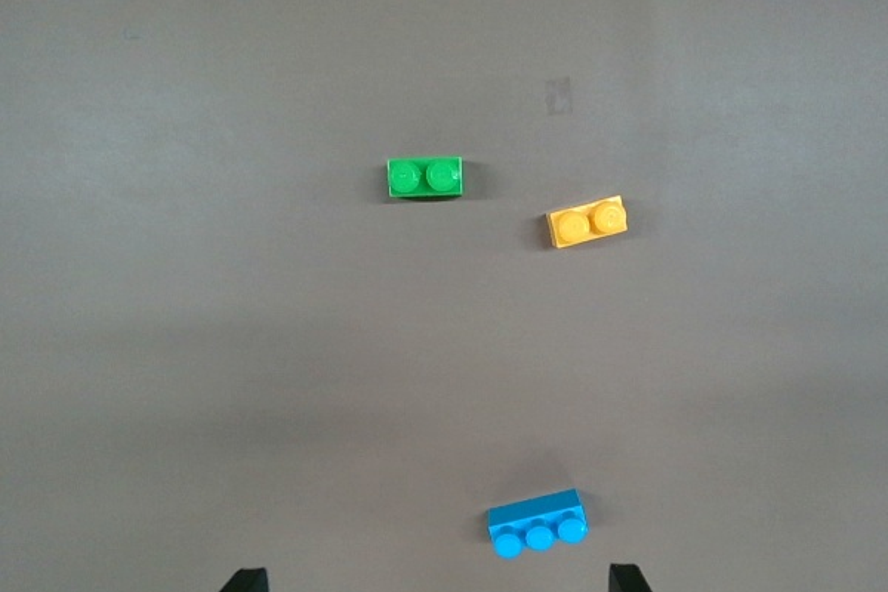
**Measured horizontally, which is nearer the right border of the photo: the green brick at (416, 176) or the yellow block at (580, 224)?
1. the yellow block 2. the green brick**
1

**Listing the yellow block at (580, 224) and the green brick at (416, 176) by position from left to right, someone accidentally reversed the order. Which ended up last, the yellow block at (580, 224) or the green brick at (416, 176)?
1. the yellow block 2. the green brick**
2

